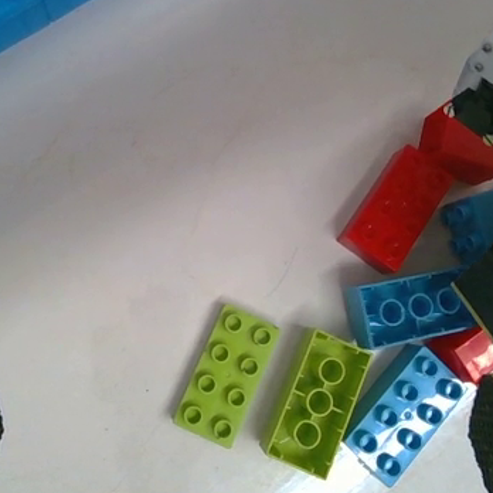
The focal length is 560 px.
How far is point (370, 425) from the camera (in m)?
0.271
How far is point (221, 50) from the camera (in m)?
0.321
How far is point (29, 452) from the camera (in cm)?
26.8
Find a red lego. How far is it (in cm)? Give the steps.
Location: (384, 228)
Endpoints: (364, 259), (431, 160)
Apparent size = √((431 − 364)² + (259 − 160)²) = 120 px
Real size ≈ 6.5 cm
Distance = focal length × real size / apparent size = 560 × 6.5 / 120 = 30.3 cm
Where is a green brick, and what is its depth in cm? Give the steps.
Location: (220, 391)
Endpoints: (201, 435), (254, 316)
Apparent size = √((254 − 201)² + (435 − 316)²) = 130 px
Real size ≈ 6.3 cm
Distance = focal length × real size / apparent size = 560 × 6.3 / 130 = 27.1 cm
